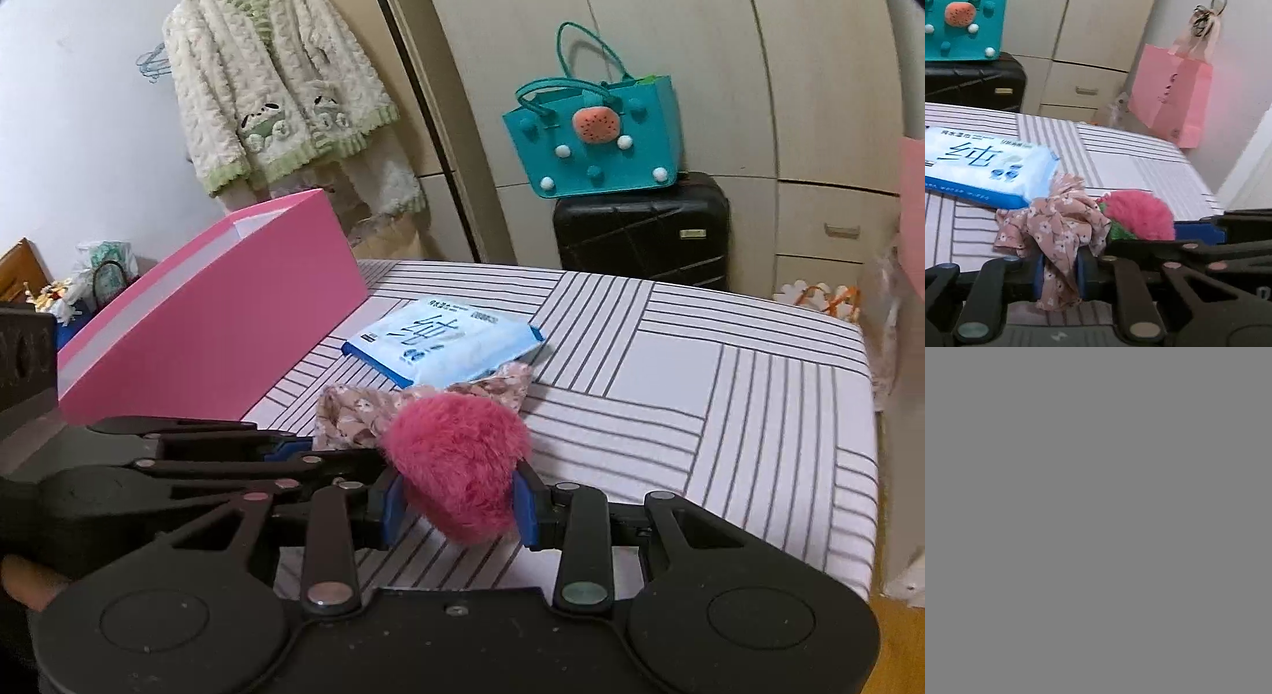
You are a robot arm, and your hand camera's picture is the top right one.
Question: how far away is the floral cloth at pixel x=1054, y=232 from the camera in this shot
Reply in plain English.
Answer: 128 mm from the camera.

Question: the depth at pixel x=981, y=198? Reply in plain English.
Answer: 181 mm or so.

Question: How far into the scene is the blue wipes pack at pixel x=972, y=169, counting from the camera? Reply in plain English.
Answer: 194 mm or so.

